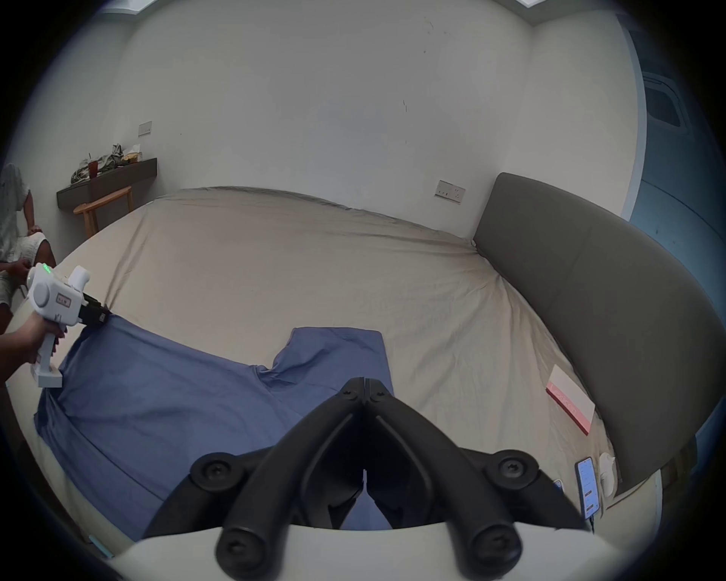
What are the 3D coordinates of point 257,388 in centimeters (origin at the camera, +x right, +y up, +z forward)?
(-15.9, -14.7, 27.9)

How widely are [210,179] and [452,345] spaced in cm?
154.5

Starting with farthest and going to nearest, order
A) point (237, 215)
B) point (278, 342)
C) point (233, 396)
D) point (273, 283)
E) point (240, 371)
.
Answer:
point (237, 215) → point (273, 283) → point (278, 342) → point (240, 371) → point (233, 396)

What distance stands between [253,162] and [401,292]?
3.713ft

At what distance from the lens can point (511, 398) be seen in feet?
1.16

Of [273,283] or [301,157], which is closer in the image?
[273,283]

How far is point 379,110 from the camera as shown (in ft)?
2.85

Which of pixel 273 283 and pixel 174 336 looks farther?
pixel 273 283

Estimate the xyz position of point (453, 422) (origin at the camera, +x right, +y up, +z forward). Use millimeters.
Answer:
(153, -222, 301)

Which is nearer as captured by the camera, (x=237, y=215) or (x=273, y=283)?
(x=273, y=283)

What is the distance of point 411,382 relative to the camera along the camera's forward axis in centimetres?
35.5

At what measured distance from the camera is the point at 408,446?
6.0cm

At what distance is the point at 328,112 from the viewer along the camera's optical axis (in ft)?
2.86

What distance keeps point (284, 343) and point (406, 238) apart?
75.6cm

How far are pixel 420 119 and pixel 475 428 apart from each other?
4.304 feet

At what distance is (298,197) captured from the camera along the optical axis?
44.37 inches

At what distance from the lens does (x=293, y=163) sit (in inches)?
40.56

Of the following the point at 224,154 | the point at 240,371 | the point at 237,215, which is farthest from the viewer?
the point at 224,154

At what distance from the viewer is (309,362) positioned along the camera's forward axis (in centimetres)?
33.6

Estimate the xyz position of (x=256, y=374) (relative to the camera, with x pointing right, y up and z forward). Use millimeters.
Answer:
(-168, -131, 297)

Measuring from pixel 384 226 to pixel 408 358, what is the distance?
30.31 inches

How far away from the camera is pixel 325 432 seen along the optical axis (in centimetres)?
6.6

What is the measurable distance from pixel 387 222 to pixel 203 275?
896 millimetres
